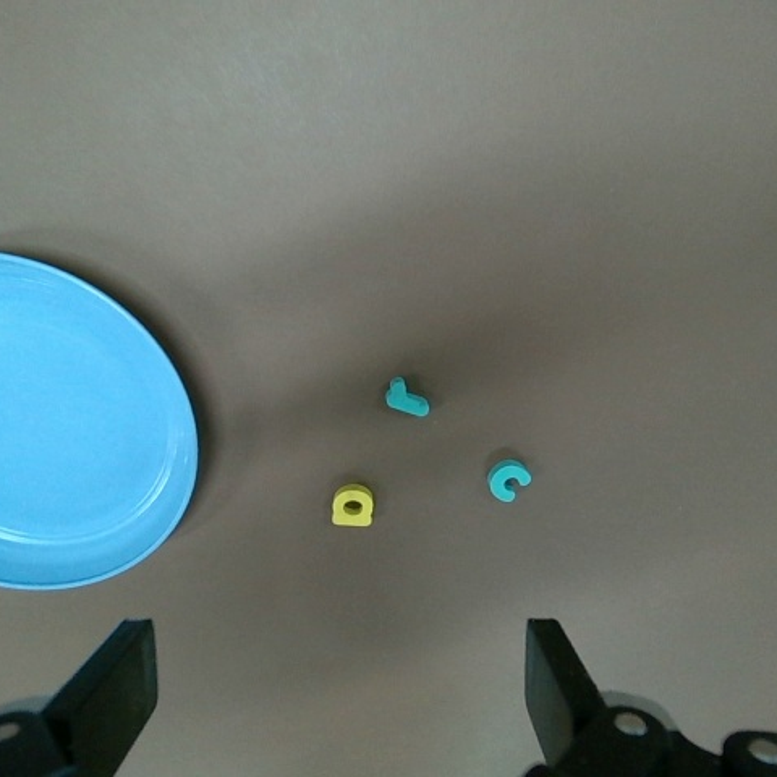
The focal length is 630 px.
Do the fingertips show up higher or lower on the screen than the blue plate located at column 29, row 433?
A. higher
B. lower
B. lower
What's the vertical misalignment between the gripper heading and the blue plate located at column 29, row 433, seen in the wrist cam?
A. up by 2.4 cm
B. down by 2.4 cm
A. up by 2.4 cm
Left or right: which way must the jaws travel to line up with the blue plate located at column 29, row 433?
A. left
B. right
A. left
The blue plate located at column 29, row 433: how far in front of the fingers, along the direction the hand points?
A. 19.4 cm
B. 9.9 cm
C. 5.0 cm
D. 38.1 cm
A. 19.4 cm
